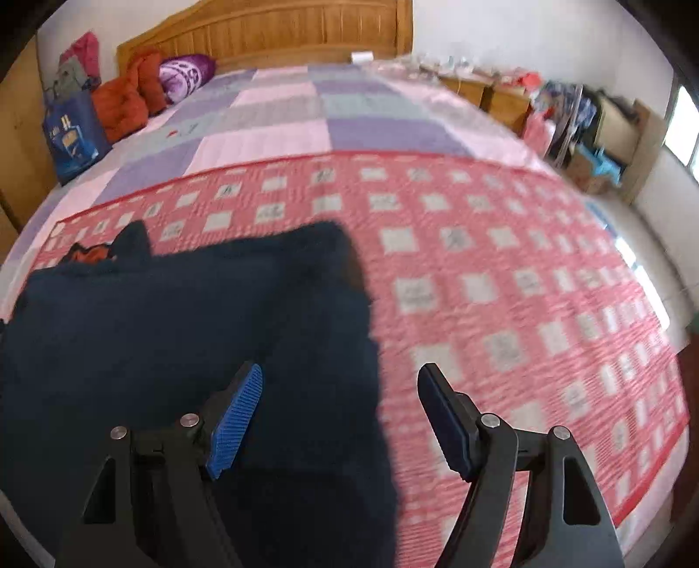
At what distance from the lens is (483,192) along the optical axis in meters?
0.384

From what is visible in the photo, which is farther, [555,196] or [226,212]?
[555,196]

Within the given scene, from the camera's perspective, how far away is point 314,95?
708 millimetres

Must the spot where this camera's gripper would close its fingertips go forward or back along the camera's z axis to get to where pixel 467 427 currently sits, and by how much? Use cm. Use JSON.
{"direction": "back", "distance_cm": 5.7}

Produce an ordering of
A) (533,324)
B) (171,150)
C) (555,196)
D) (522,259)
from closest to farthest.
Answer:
(533,324), (522,259), (555,196), (171,150)

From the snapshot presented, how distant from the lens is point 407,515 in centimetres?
14.3

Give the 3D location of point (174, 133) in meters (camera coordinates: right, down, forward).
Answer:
(-0.527, -0.527, 0.613)

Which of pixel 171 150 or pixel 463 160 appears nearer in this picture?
pixel 463 160

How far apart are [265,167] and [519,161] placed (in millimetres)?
599

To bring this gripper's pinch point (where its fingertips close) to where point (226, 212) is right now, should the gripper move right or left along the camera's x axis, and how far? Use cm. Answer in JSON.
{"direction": "left", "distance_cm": 16.9}

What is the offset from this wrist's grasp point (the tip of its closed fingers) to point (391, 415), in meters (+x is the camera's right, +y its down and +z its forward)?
(0.039, 0.056, 0.063)

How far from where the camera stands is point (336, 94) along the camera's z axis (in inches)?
28.27

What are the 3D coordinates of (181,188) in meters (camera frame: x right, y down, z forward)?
(-0.300, -0.207, 0.410)

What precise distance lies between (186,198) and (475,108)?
3.496ft

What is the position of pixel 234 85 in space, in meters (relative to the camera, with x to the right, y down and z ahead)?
(-0.509, -1.024, 0.912)

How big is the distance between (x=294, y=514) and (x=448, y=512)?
0.115 metres

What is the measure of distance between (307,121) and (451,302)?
0.570m

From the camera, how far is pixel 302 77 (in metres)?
0.922

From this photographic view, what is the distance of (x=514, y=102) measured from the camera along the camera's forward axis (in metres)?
1.229

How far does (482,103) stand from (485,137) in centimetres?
131.0

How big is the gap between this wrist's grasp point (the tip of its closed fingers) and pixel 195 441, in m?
0.080

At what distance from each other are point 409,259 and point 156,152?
747 mm

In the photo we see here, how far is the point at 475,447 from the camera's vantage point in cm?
6.6

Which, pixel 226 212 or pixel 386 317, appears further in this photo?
pixel 226 212

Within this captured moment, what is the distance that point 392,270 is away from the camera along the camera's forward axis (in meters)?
0.281

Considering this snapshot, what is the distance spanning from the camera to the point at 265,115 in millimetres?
606

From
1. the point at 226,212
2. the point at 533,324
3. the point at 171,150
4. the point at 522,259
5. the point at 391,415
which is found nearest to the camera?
the point at 391,415
